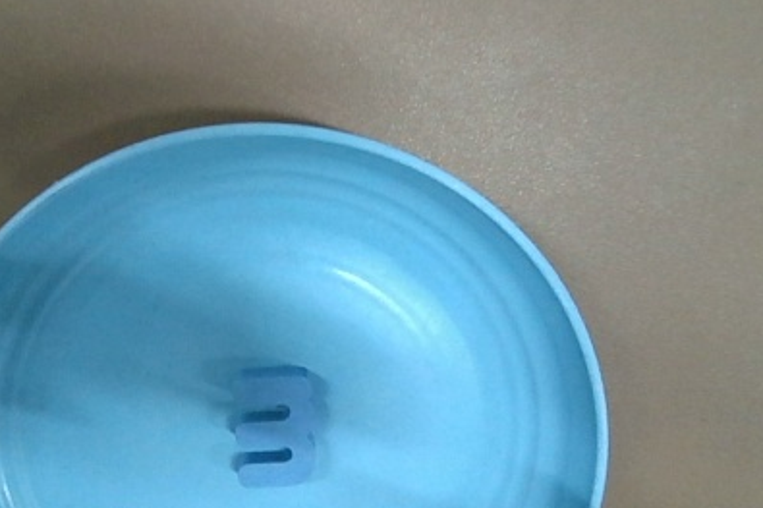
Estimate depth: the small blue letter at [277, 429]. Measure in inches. 8.8 in
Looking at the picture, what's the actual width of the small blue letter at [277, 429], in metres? 0.029 m
